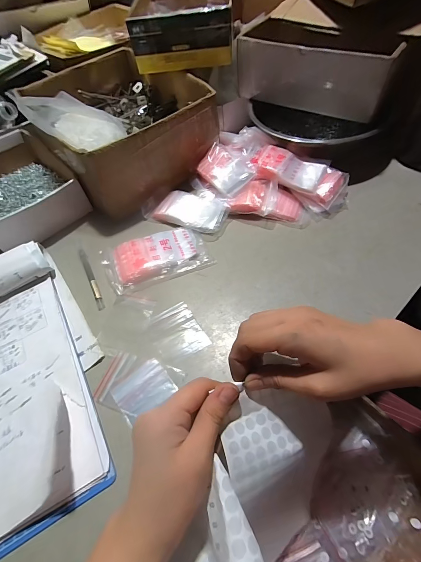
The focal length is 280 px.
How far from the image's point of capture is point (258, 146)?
0.47 metres

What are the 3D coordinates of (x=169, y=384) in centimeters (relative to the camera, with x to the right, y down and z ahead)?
(-4.7, 11.7, 31.2)

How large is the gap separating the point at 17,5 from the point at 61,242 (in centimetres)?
70.5

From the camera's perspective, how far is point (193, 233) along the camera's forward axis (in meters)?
0.44

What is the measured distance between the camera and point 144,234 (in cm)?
44.5

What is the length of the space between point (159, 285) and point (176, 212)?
132 mm

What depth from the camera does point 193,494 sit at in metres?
0.20

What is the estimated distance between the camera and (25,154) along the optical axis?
577mm

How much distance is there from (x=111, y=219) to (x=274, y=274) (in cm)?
29.3

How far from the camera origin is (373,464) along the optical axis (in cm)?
36.9

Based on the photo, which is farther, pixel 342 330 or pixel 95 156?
pixel 95 156

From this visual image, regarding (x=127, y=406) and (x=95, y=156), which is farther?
(x=95, y=156)

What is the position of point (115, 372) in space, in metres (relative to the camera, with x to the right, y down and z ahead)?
(-0.112, 0.107, 0.325)

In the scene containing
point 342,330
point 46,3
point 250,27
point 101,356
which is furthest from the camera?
point 46,3

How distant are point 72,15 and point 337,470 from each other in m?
1.16

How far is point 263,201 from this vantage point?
0.43m

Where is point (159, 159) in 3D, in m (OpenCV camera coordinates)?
(-0.081, -0.193, 0.437)

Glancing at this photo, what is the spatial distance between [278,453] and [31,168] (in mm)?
664

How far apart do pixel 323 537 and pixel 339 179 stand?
1.581ft

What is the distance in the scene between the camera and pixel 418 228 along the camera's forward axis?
39.2cm

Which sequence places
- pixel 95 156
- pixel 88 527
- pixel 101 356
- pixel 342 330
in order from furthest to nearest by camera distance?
pixel 95 156 → pixel 101 356 → pixel 88 527 → pixel 342 330

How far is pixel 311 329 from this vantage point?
21.1cm

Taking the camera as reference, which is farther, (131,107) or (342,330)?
(131,107)
